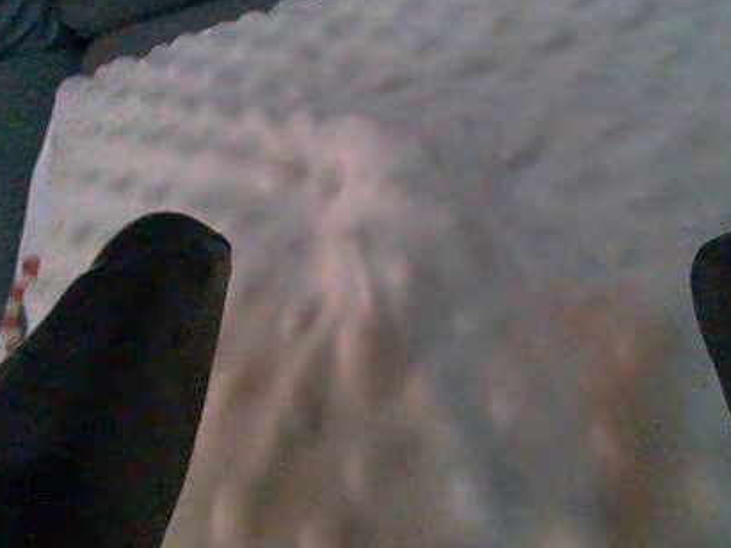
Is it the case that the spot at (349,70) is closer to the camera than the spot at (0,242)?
yep
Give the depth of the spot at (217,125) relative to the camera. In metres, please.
0.205 metres
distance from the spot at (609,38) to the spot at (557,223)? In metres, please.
0.076 metres
